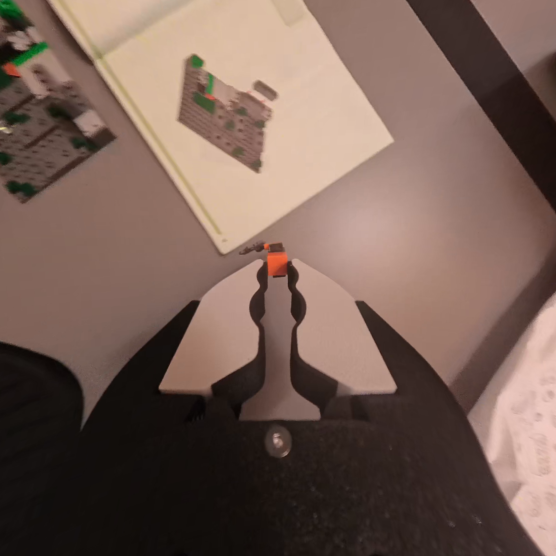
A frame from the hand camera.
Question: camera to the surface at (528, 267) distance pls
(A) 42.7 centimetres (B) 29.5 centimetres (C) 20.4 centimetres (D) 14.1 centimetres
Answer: C

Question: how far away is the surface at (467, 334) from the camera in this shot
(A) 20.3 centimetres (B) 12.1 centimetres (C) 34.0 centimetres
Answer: A

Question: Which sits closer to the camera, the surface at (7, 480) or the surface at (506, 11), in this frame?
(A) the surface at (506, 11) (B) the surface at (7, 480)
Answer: B

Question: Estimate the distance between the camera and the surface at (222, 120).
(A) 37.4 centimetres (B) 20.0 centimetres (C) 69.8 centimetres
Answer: B

